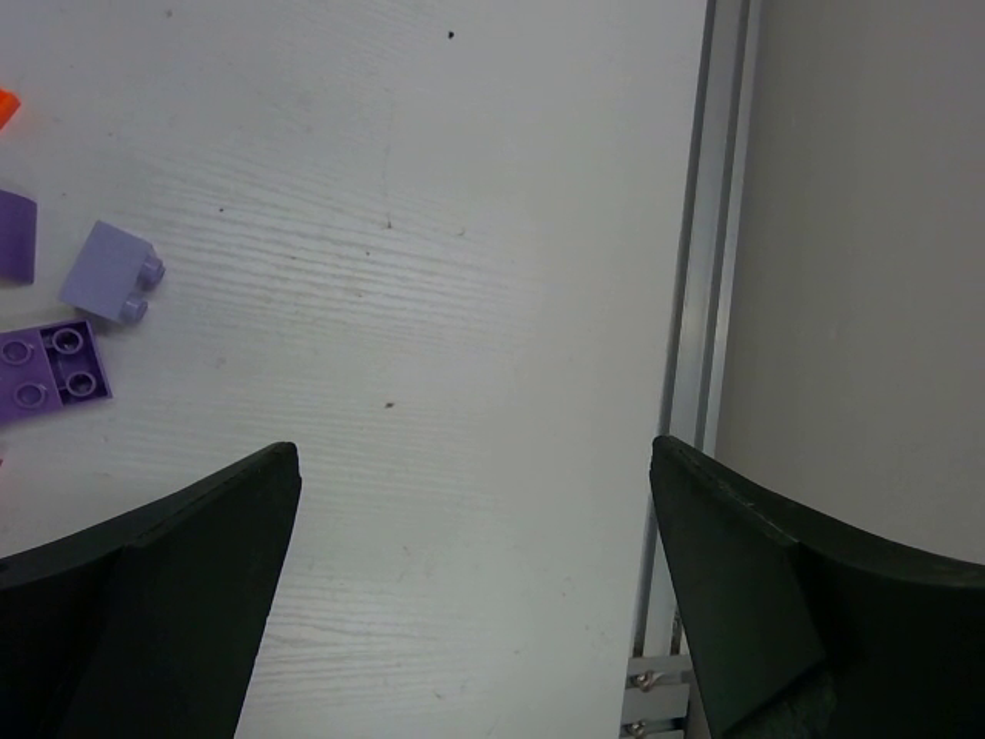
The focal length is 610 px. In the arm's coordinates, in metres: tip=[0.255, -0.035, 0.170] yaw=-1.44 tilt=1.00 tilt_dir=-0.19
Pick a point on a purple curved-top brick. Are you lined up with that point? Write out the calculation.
Purple curved-top brick: pixel (19, 211)
Going straight down, the gripper lands at: (349, 432)
Gap right in the picture: about -0.125 m
Gap up in the picture: about 0.086 m
Picture right, in the arm's axes = (cos(yaw), sin(yaw)) = (cos(-1.44), sin(-1.44)) = (0.130, -0.991)
Picture up, in the arm's axes = (-sin(yaw), cos(yaw)) = (0.991, 0.130)
Move = gap right * picture right + gap up * picture up = -0.125 * (0.130, -0.991) + 0.086 * (0.991, 0.130) = (0.069, 0.135) m
New position = tip + move = (0.255, -0.035) + (0.069, 0.135) = (0.324, 0.100) m
Distance to move = sqrt(0.069^2 + 0.135^2) = 0.152 m
Lined up (within 0.02 m)? 0.152 >= 0.02, so no
